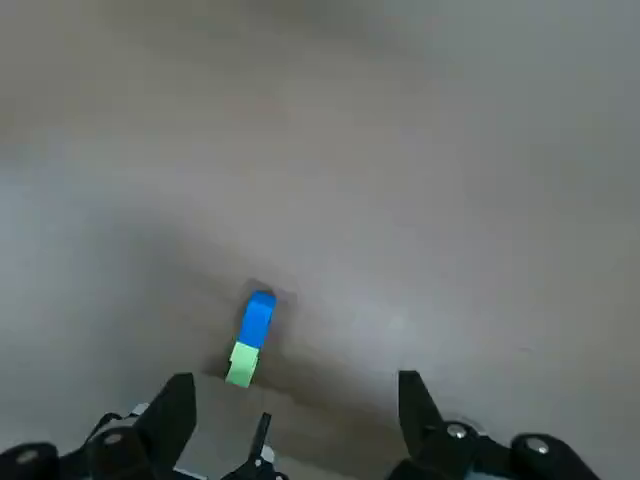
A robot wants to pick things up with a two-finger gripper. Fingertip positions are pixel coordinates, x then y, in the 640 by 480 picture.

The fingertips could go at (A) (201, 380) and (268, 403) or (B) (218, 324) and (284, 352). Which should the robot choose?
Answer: B

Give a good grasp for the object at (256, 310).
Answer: [[226, 329], [276, 345]]

